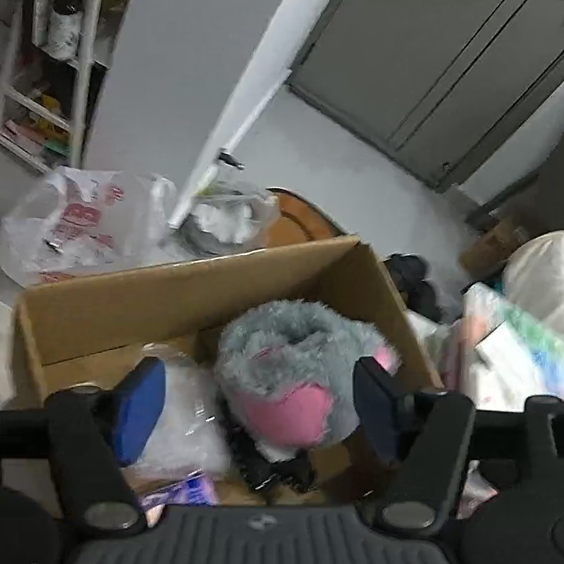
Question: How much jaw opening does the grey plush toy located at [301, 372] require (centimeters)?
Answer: around 8.3 centimeters

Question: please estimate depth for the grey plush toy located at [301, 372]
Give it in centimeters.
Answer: around 24.6 centimeters

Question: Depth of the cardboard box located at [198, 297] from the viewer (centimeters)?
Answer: around 27.0 centimeters

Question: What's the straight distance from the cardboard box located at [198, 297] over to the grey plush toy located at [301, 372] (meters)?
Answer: around 0.068 meters

